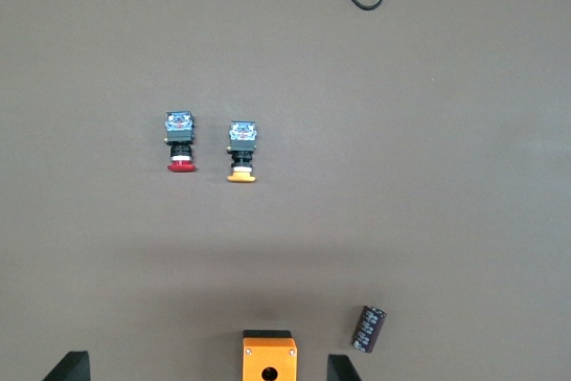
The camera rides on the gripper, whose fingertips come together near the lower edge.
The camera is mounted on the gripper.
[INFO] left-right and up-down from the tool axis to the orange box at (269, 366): right: 5.5 centimetres, down: 18.4 centimetres
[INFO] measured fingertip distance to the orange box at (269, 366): 40.8 centimetres
